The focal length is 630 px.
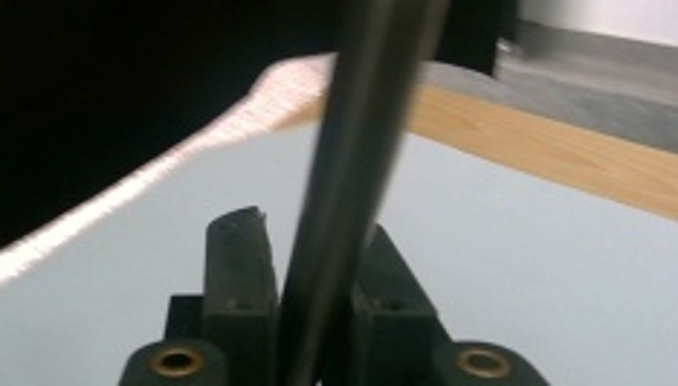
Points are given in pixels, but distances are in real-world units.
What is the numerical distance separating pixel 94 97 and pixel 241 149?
809 mm

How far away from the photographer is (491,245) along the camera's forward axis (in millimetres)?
384

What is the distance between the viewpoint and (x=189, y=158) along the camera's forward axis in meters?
0.491

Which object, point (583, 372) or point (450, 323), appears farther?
point (450, 323)

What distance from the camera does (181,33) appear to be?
129.6cm

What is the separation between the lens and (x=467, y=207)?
414 mm

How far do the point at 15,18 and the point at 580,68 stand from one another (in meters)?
1.454

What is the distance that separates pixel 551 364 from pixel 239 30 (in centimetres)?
125.8

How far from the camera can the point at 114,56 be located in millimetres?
1181

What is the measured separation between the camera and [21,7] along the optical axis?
1.018m

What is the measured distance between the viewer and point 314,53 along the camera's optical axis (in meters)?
1.612

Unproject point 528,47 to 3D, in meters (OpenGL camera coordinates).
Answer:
(0.536, 0.417, -1.957)

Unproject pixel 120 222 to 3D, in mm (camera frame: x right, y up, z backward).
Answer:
(-157, -20, -434)

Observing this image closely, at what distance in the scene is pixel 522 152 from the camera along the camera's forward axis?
0.489 m

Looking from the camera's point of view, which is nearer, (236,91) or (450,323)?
(450,323)

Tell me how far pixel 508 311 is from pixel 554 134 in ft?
0.674
